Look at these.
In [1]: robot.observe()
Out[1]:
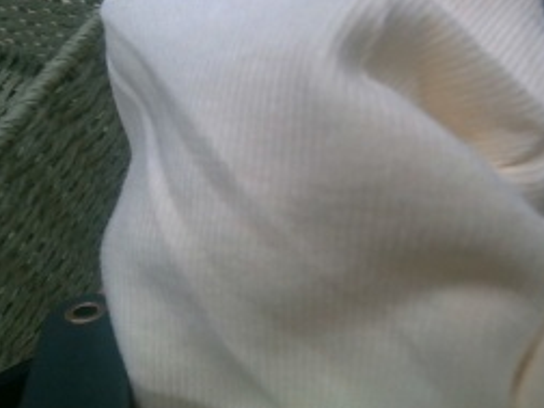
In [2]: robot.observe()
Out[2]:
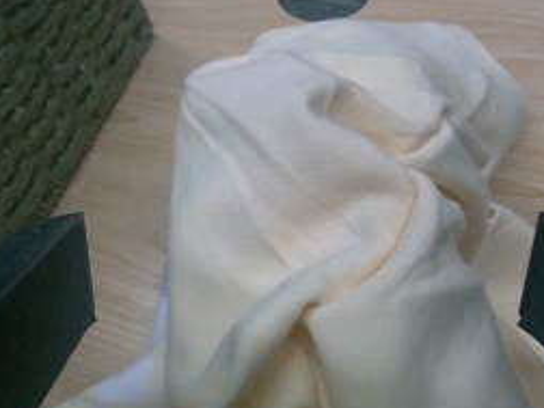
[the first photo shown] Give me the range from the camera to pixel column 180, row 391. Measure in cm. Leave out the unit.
6.6
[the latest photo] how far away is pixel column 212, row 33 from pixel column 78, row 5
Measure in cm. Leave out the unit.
7.5
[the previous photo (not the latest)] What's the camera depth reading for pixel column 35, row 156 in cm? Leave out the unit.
16.8
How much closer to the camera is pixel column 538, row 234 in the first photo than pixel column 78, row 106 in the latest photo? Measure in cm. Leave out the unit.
13.5
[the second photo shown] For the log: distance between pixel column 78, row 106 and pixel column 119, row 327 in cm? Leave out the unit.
9.3
